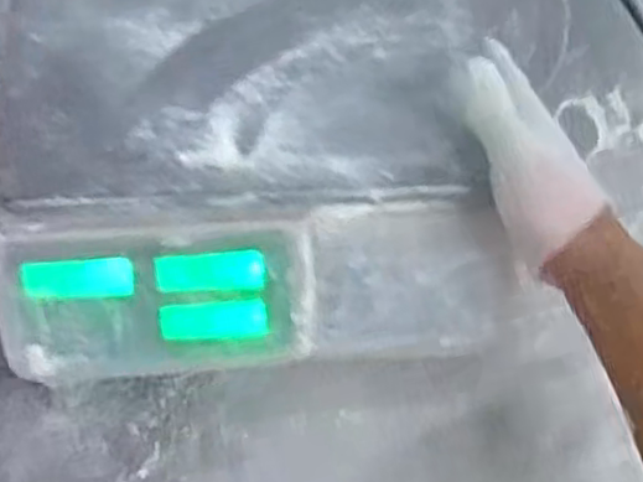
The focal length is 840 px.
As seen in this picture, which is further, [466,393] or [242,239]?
[466,393]

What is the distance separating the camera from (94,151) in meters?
0.502

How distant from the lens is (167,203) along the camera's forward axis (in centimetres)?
50.5

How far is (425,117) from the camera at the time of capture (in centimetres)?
52.2

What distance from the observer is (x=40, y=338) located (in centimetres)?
52.0

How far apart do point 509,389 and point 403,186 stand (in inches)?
7.19

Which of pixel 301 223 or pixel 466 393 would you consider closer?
pixel 301 223

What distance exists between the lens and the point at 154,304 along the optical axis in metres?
0.535

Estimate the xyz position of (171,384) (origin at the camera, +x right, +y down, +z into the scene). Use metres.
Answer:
(-0.105, 0.100, 0.576)

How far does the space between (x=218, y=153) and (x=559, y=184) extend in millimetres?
199

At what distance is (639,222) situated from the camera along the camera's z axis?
65.3 centimetres

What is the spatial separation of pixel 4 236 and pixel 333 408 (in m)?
0.251

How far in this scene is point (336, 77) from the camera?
0.536 meters

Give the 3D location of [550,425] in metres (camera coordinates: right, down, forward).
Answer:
(0.163, 0.132, 0.598)

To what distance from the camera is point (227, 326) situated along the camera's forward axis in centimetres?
55.3

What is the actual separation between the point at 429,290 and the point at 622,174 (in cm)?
21.6

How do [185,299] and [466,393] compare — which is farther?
[466,393]

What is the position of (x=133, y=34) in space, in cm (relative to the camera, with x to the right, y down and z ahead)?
(-11.9, -13.0, 53.2)

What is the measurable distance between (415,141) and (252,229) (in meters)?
0.113

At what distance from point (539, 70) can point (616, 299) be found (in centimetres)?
29.3

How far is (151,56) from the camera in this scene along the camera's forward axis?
0.529m
